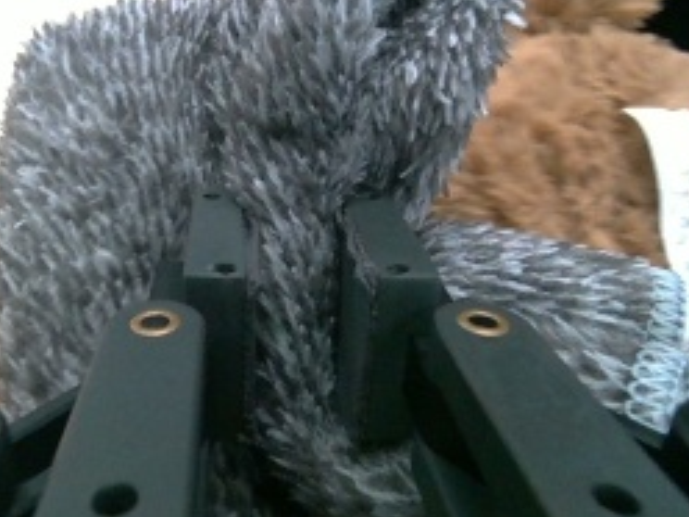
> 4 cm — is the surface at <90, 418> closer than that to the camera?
no
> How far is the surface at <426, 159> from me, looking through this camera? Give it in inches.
5
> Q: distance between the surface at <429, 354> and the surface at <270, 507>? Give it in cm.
4
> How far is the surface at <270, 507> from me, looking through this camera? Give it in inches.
4
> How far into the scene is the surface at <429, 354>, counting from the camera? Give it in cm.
8
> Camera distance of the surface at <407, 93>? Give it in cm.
11
